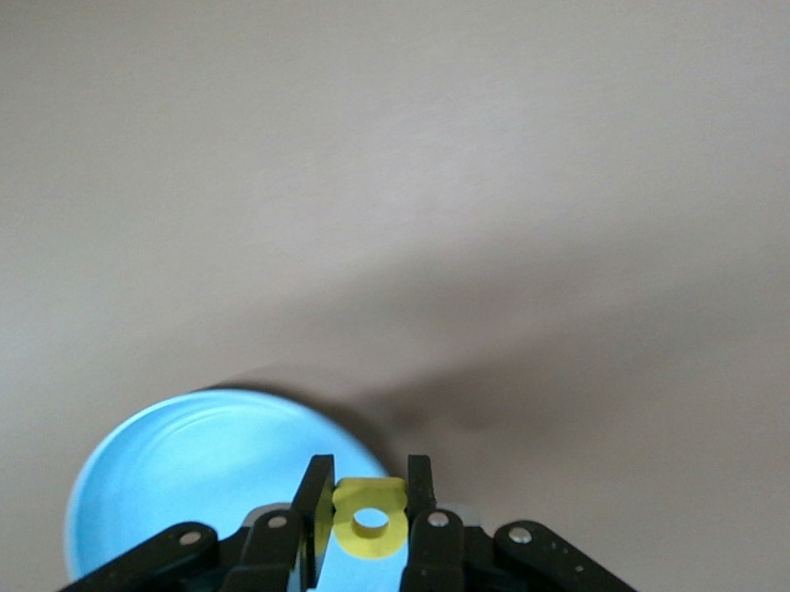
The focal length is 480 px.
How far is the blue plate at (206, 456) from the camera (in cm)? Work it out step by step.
Actual size ≈ 15.9 cm
Opposite edges: (69, 503), (341, 428)
Size in the image = √((341 − 69)² + (503 − 428)²) = 282 px
Distance = focal length × actual size / size in the image = 480 × 15.9 / 282 = 27.1 cm
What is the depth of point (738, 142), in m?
0.238
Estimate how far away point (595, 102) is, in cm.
24.0
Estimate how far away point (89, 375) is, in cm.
28.5
